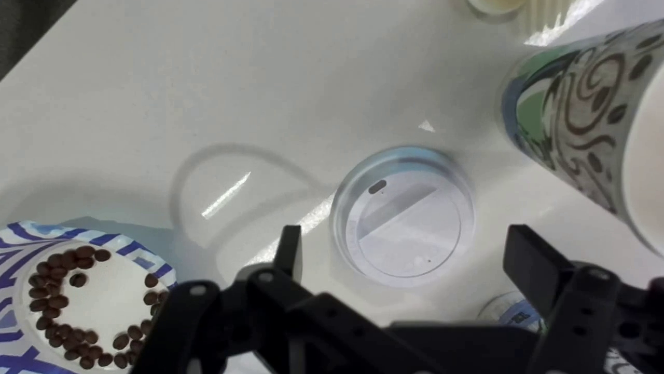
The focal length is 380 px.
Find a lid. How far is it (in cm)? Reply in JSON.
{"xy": [404, 221], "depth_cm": 24.1}
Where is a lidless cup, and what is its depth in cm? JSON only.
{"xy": [586, 120], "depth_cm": 13.3}
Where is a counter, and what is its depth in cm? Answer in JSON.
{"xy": [290, 88], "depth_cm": 21.2}
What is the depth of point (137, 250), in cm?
20.0
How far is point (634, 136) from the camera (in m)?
0.11
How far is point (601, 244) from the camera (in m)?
0.25
